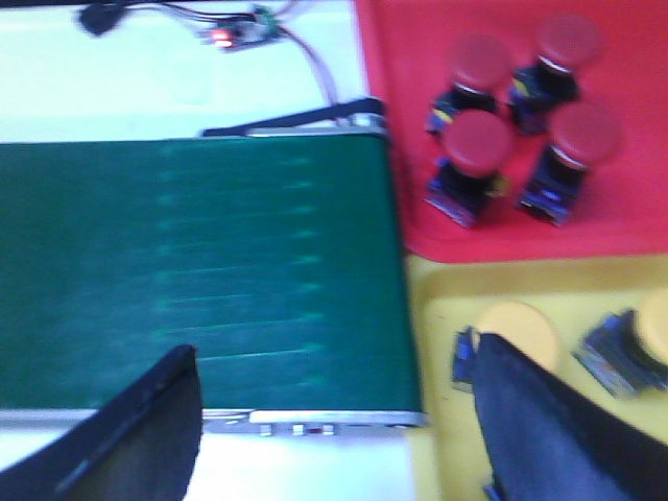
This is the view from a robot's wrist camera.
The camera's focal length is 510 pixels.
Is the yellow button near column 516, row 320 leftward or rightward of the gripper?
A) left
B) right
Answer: B) right
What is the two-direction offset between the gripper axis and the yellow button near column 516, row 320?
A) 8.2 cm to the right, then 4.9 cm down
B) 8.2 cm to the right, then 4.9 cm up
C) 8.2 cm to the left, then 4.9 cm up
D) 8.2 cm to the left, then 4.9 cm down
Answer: A) 8.2 cm to the right, then 4.9 cm down
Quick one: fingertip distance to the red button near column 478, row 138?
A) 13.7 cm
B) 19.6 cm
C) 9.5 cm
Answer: B) 19.6 cm
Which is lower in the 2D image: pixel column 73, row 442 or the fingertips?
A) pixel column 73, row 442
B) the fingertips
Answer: A) pixel column 73, row 442
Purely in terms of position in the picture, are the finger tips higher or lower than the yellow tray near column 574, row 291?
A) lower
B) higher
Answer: A) lower
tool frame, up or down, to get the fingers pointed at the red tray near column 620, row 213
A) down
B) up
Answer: A) down
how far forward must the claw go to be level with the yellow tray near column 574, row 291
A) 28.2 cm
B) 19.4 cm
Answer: B) 19.4 cm
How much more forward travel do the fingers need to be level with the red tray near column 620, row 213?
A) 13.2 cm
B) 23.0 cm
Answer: B) 23.0 cm
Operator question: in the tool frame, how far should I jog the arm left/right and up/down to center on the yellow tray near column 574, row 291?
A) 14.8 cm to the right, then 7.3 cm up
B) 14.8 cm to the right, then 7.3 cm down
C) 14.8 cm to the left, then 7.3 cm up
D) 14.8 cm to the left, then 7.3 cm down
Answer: B) 14.8 cm to the right, then 7.3 cm down
